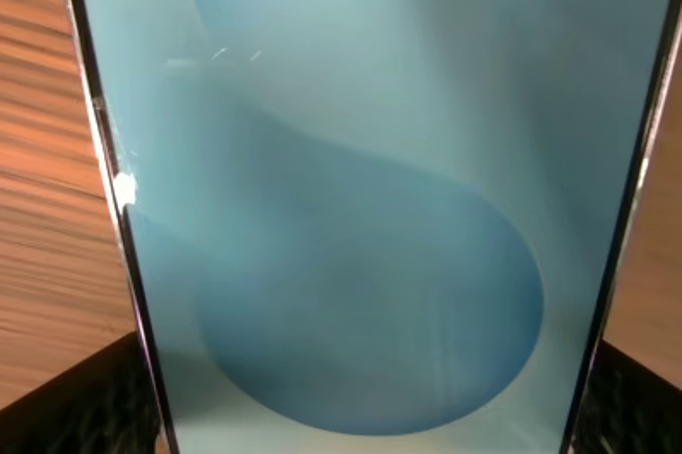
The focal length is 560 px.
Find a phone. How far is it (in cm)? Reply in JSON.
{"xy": [378, 28], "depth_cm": 6.5}
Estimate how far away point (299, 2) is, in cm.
6.4
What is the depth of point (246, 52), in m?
0.07
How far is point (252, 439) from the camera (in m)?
0.09
